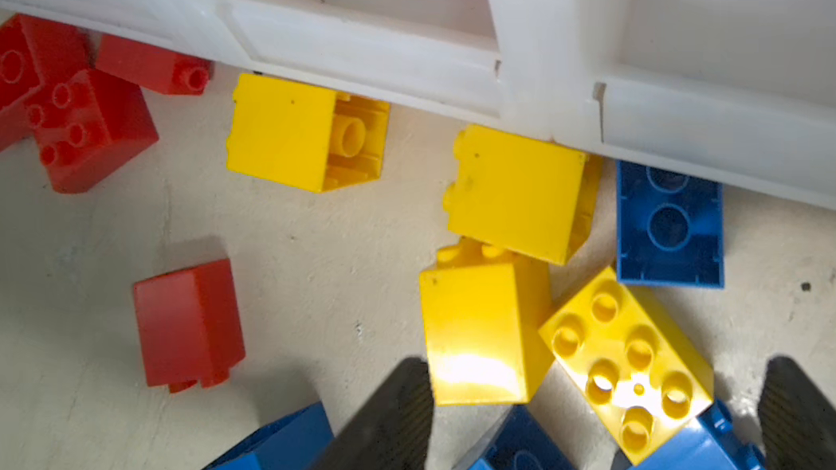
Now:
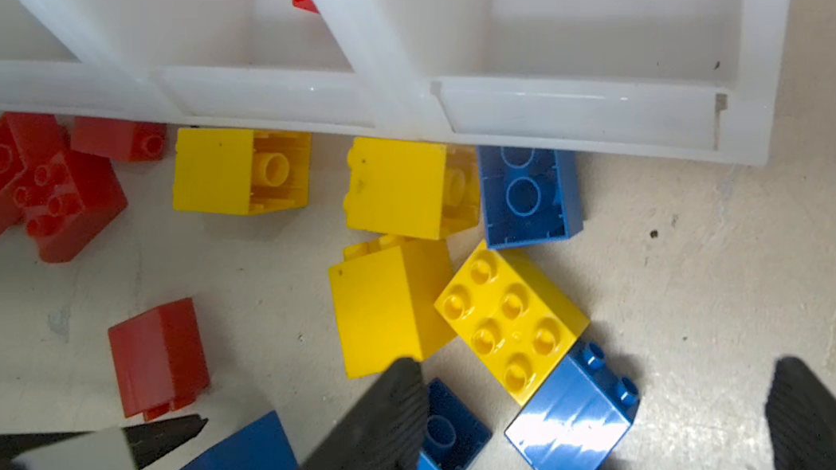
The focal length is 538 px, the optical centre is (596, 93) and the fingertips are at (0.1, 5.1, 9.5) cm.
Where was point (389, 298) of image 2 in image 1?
[491, 321]
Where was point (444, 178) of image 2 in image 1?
[578, 193]
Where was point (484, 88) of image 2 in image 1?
[663, 102]
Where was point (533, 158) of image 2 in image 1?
[687, 185]
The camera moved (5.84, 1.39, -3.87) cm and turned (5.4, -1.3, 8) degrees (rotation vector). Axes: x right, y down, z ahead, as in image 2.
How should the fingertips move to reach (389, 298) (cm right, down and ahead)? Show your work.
Match in image 1: (491, 321)
Lens distortion: small
With the camera's turn undone = (491, 321) rotated by (-5.4, 1.3, -8) degrees = (537, 395)
Parallax in x = 537 - 389 = 148 px
Pixels from centre = 537 - 596 = -59 px
Depth = (focal length * move right - pixels from centre * move ahead) / parallax = (538 * 5.84 - (-59) * (-3.87)) / 148 = (3141.92 - 228.33) / 148 = 2913.59 / 148 = 19.7 cm
Right of the camera: about -7.6 cm
Down from the camera: about 7.0 cm
From the fingertips = (right, down, depth) - fingertips = (-7.6, 7.0, 19.7) - (0.1, 5.1, 9.5) = (-7.7, 1.9, 10.2) cm
Between the fingers? no
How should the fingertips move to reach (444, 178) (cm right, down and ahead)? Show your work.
Match in image 1: (578, 193)
Lens distortion: small
With the camera's turn undone = (578, 193) rotated by (-5.4, 1.3, -8) degrees = (608, 247)
Parallax in x = 608 - 444 = 164 px
Pixels from centre = 608 - 596 = 12 px
Depth = (focal length * move right - pixels from centre * move ahead) / parallax = (538 * 5.84 - 12 * (-3.87)) / 164 = (3141.92 - (-46.44)) / 164 = 3188.36 / 164 = 19.4 cm
Right of the camera: about -5.5 cm
Down from the camera: about 2.9 cm
From the fingertips = (right, down, depth) - fingertips = (-5.5, 2.9, 19.4) - (0.1, 5.1, 9.5) = (-5.6, -2.2, 9.9) cm
Between the fingers? no
